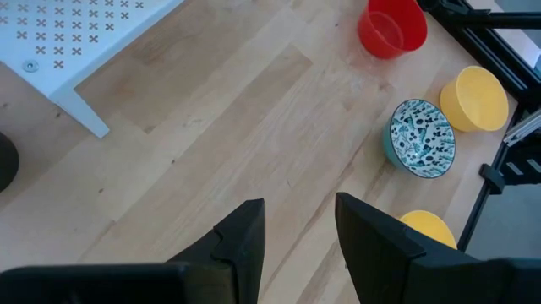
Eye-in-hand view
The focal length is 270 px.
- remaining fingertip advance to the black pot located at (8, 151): 15.6 centimeters
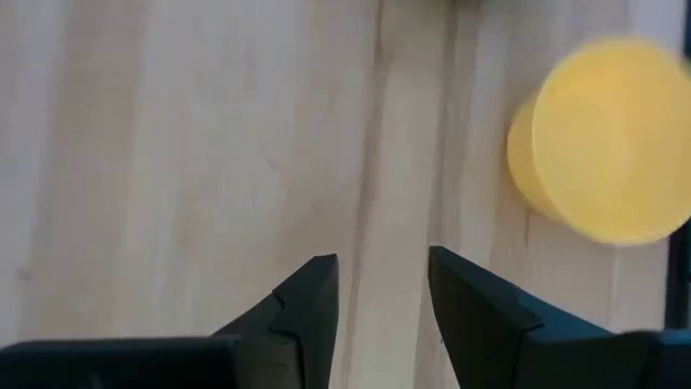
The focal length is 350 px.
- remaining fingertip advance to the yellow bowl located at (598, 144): 14.3 centimeters
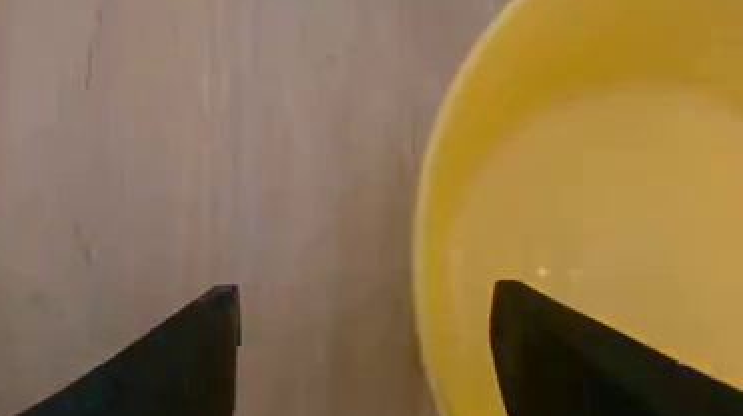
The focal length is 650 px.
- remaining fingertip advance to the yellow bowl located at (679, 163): 3.9 centimeters
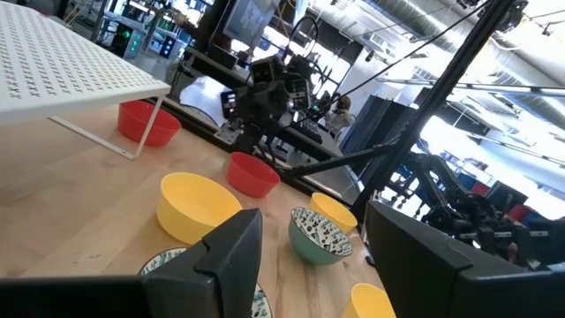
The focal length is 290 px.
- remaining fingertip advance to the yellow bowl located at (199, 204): 27.9 centimeters
